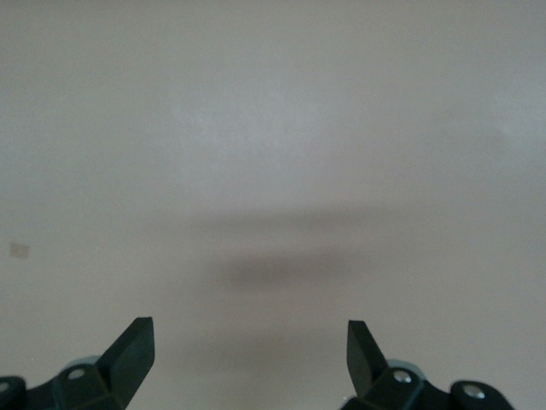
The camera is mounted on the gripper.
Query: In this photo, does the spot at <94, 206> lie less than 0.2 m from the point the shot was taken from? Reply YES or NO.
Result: NO
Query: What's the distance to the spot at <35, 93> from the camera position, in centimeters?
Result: 52.3 cm
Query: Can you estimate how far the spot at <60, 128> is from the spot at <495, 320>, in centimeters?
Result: 81.4 cm
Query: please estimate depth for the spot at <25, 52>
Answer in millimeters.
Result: 515 mm
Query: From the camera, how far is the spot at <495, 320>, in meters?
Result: 0.586 m
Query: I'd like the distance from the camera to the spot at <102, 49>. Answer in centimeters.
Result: 51.8 cm
